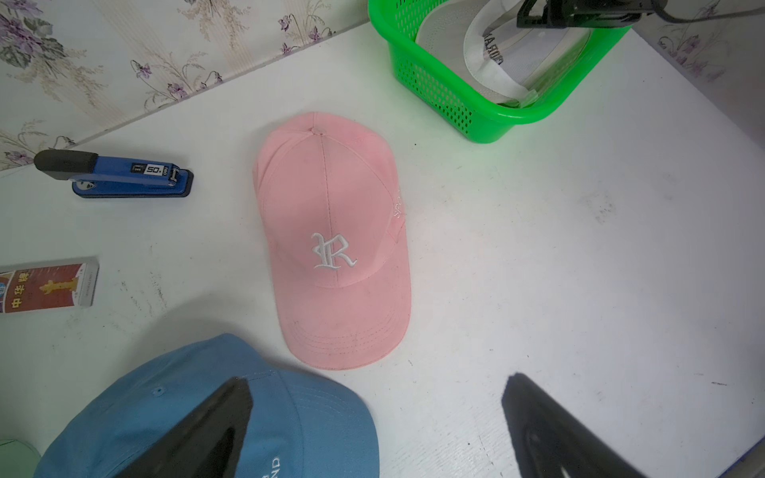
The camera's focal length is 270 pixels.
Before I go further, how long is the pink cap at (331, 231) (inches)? 10.0 inches
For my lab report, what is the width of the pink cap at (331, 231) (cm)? 16.6 centimetres
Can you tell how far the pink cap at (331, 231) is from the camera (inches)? 9.9 inches
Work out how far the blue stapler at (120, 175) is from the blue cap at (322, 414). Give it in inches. 13.9 inches
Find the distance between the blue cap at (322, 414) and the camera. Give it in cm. 26.7 centimetres
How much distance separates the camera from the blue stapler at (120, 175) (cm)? 32.7 centimetres
